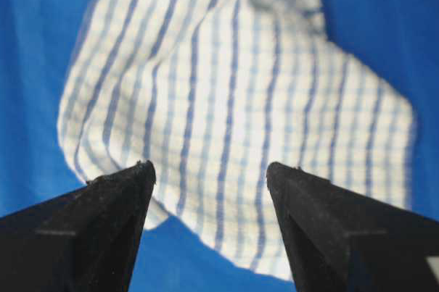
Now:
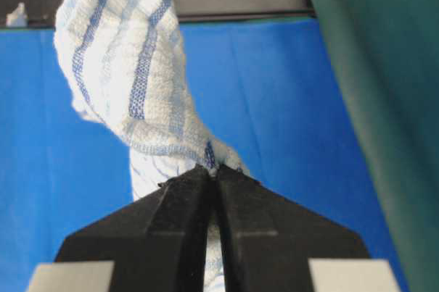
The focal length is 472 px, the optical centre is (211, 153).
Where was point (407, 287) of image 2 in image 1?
out of view
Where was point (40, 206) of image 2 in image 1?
out of view
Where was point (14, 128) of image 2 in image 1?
out of view
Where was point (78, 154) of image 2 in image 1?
out of view
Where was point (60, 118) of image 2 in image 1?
out of view
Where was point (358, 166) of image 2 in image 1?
out of view
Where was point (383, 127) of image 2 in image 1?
out of view
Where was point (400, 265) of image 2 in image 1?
out of view
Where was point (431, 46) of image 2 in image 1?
out of view
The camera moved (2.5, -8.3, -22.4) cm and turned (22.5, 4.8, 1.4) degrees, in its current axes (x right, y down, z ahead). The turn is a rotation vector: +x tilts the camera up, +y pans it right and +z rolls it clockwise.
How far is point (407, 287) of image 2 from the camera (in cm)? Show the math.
Match in image 1: out of view, so can't triangulate
Depth by eye ~ 58.4 cm
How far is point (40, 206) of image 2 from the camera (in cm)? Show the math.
Match in image 1: out of view, so can't triangulate
Depth by eye ~ 56.3 cm
